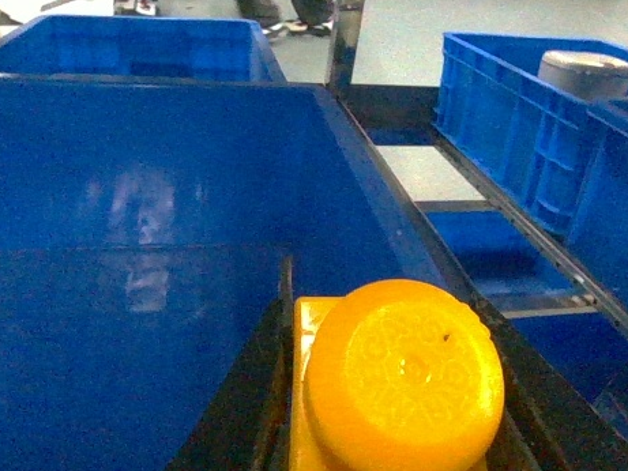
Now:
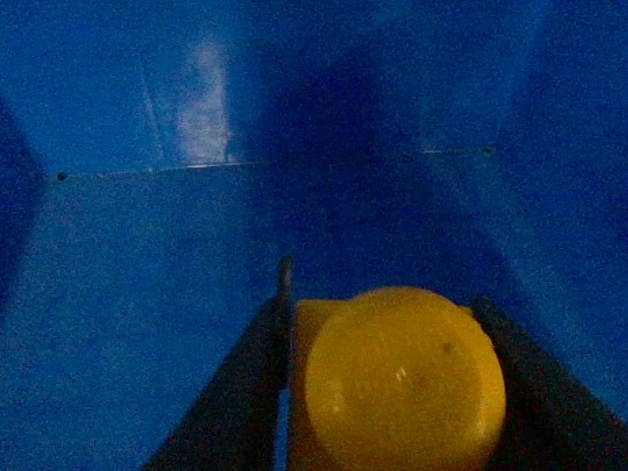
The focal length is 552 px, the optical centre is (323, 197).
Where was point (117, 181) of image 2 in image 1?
[28, 255]
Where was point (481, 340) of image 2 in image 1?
on the gripper
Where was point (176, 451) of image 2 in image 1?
on the gripper
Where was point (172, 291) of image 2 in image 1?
[52, 319]
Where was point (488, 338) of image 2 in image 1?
on the gripper
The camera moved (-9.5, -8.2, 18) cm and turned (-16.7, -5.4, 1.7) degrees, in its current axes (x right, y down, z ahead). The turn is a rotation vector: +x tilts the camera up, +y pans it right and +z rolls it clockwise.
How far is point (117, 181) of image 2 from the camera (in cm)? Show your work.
Match in image 1: (28, 255)
Lens distortion: small
With the camera's turn undone = (28, 255) rotated by (16.7, 5.4, -1.7) degrees = (89, 101)
Shift in y = 101 - 181 = -80 px
Pixels from centre = 101 - 197 = -96 px
Depth = (focal length * move down - pixels from centre * move ahead) / shift = (552 * (-8.2) - (-96) * 18) / (-80) = (-4526.4 - (-1728)) / (-80) = -2798.4 / (-80) = 35.0 cm
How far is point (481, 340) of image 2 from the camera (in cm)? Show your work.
Match in image 1: it moves with the camera, so can't triangulate
Estimated depth ≈ 7.7 cm
